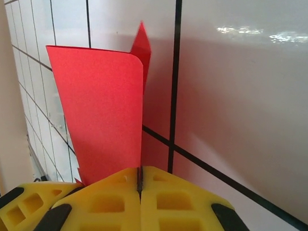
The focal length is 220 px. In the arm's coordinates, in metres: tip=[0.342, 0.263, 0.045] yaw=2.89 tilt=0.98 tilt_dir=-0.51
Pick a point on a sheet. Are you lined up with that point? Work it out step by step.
Sheet: pixel (101, 112)
Going straight down, the gripper lands at: (195, 156)
Error right in the image ≈ -0.035 m
Error up in the image ≈ 0.021 m
Image right, in the arm's axes = (cos(yaw), sin(yaw)) = (cos(2.89), sin(2.89)) = (-0.969, 0.249)
Image up, in the arm's axes = (-sin(yaw), cos(yaw)) = (-0.249, -0.969)
Move = error right × image right + error up × image up = -0.035 × (-0.969, 0.249) + 0.021 × (-0.249, -0.969) = (0.029, -0.029) m
Target = tip + move = (0.342, 0.263) + (0.029, -0.029) = (0.371, 0.234) m
Distance to move = √(0.029² + (-0.029)²) = 0.041 m
Lined up (within 0.02 m)? 0.041 ≥ 0.02, so no
